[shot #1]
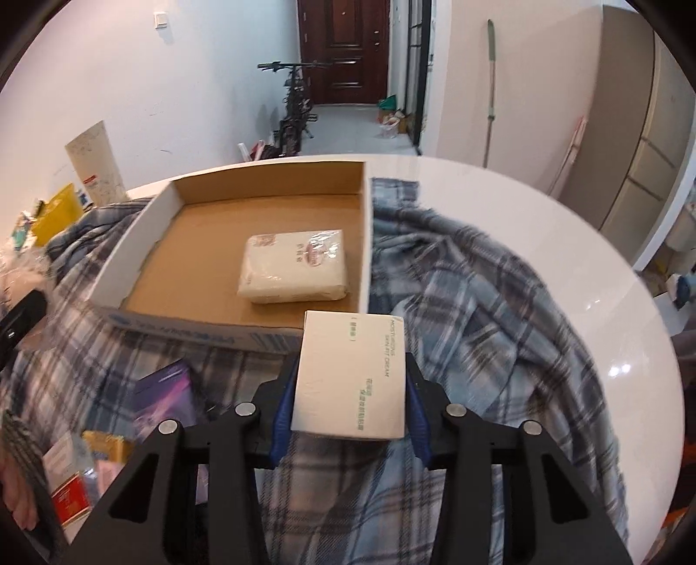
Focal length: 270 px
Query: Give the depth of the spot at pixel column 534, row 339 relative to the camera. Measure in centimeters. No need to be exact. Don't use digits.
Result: Fifteen centimetres
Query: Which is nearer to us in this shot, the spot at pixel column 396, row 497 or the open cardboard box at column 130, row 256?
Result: The spot at pixel column 396, row 497
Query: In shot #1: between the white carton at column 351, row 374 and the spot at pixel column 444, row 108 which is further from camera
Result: The spot at pixel column 444, row 108
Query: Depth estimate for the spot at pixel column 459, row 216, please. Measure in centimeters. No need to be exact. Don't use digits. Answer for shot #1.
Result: Twenty-seven centimetres
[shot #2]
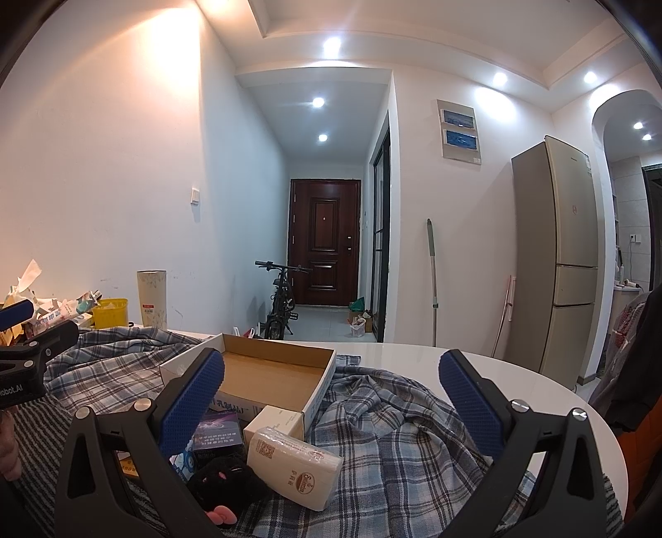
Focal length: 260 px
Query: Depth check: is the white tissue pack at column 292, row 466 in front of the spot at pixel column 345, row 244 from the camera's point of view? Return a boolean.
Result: True
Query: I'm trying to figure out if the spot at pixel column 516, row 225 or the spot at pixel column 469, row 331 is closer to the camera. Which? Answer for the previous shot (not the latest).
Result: The spot at pixel column 469, row 331
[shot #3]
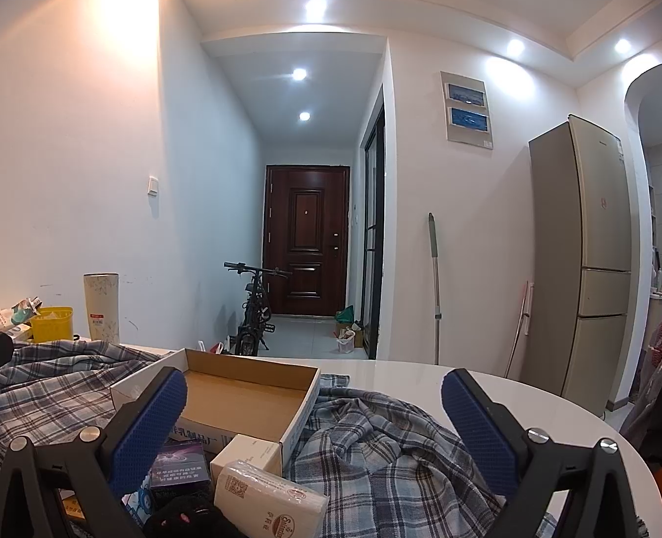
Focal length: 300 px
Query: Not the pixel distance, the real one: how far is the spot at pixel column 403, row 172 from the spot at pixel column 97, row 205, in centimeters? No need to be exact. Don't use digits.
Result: One hundred forty-nine centimetres
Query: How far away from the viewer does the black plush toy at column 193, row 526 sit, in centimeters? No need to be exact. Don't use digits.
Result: Twelve centimetres
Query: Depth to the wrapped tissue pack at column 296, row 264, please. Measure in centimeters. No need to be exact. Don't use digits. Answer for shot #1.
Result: Eighteen centimetres
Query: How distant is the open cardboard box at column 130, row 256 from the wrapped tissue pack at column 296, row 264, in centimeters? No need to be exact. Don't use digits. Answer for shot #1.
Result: Nineteen centimetres
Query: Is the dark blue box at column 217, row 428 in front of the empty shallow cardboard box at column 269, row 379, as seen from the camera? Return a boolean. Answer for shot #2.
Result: True
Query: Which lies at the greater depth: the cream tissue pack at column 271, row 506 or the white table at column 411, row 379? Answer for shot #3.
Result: The white table
